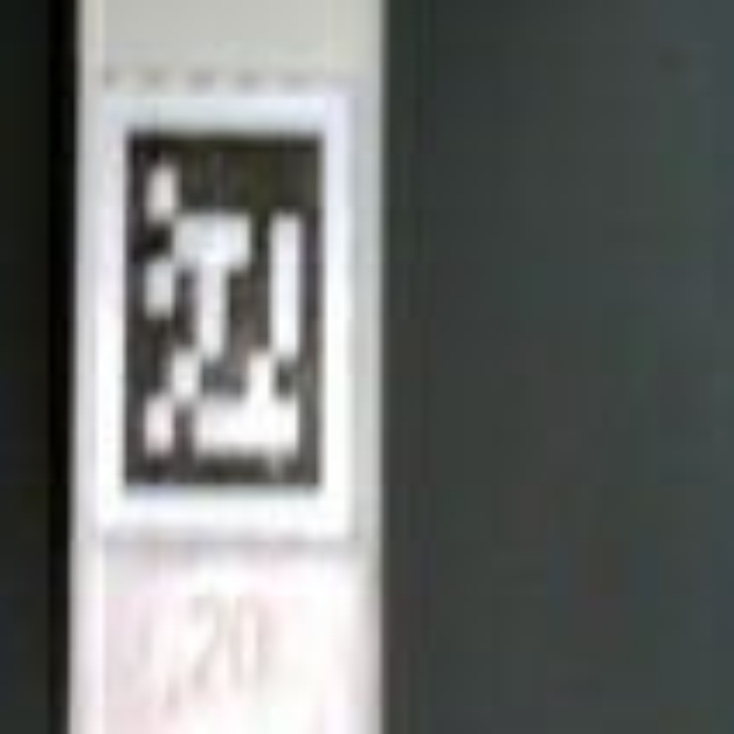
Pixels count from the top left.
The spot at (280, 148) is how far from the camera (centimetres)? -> The camera is 10.8 cm from the spot at (280, 148).
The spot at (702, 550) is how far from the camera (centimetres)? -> The camera is 14.9 cm from the spot at (702, 550).
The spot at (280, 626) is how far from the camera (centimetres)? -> The camera is 10.7 cm from the spot at (280, 626).
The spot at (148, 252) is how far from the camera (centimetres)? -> The camera is 10.5 cm from the spot at (148, 252).
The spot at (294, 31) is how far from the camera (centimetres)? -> The camera is 10.8 cm from the spot at (294, 31).
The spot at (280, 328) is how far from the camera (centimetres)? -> The camera is 10.8 cm from the spot at (280, 328).
